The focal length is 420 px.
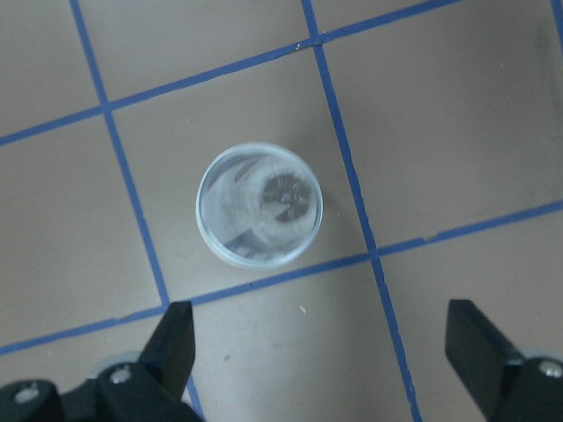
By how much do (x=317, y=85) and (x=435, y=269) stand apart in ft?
0.769

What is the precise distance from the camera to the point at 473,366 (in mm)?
121

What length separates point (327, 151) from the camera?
450 mm

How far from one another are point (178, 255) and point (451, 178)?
1.013 ft

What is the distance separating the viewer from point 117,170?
0.474 m

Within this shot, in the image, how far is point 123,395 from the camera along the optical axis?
93 mm

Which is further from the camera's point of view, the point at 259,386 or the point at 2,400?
the point at 259,386

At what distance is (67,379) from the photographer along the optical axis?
49.8 centimetres

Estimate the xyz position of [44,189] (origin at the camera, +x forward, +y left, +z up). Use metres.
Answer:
(0.483, 0.270, 0.025)

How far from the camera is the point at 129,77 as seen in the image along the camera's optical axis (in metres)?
0.465

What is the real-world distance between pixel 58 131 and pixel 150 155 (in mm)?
111

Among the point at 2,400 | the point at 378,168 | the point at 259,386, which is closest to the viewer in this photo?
the point at 2,400

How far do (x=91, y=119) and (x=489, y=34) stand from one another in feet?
1.430

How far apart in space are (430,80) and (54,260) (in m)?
0.463

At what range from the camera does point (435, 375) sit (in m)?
0.456

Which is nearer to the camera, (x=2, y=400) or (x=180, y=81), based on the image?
(x=2, y=400)

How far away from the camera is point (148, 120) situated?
0.466 metres

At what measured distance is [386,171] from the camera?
44.6 cm

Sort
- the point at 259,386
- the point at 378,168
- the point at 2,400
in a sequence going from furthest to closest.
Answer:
the point at 259,386 → the point at 378,168 → the point at 2,400

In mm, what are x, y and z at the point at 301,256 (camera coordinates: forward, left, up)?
(460, -22, -50)

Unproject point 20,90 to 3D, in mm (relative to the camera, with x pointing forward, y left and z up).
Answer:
(478, 295, 137)

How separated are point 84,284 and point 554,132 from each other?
21.17 inches

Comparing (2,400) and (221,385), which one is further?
(221,385)
